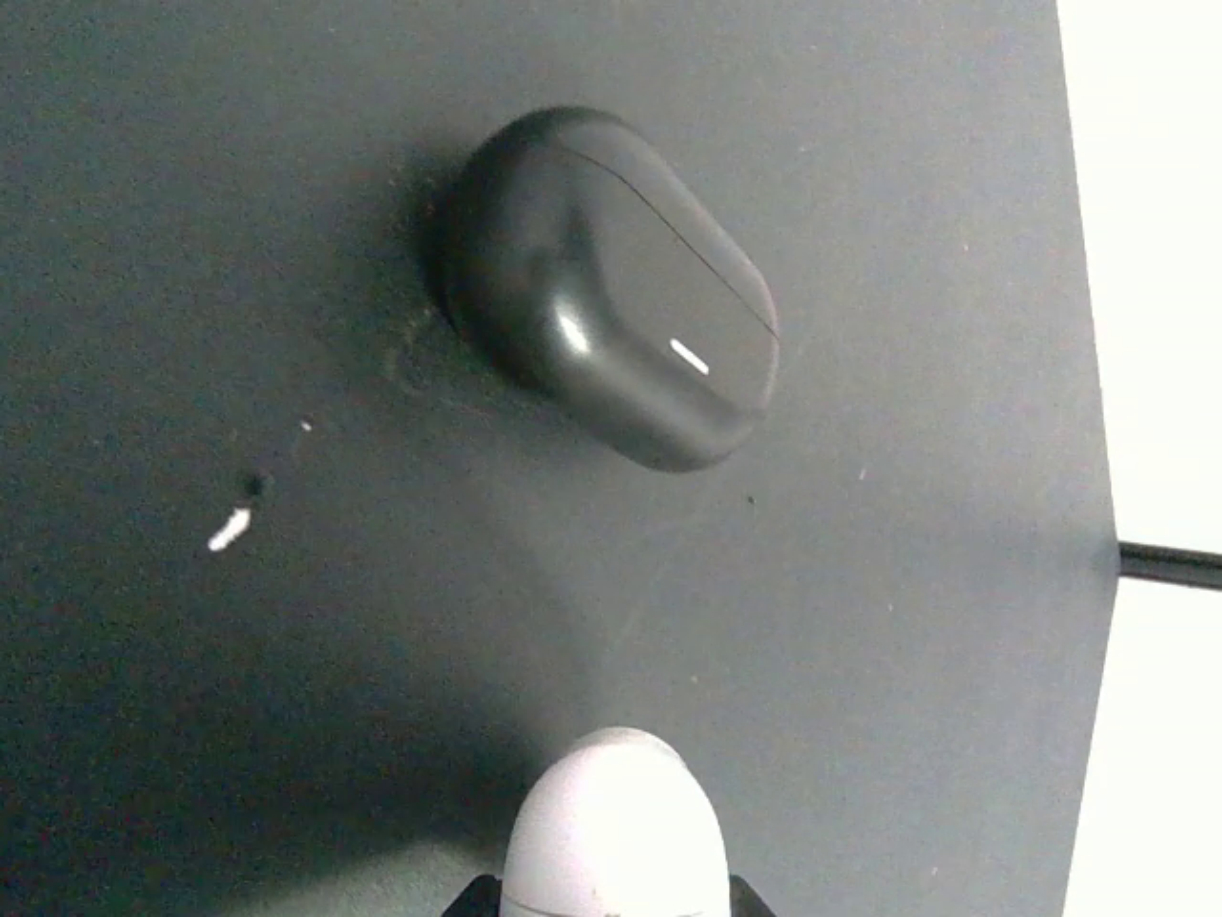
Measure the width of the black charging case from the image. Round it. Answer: 4 centimetres.
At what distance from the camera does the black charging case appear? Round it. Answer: 10 centimetres.
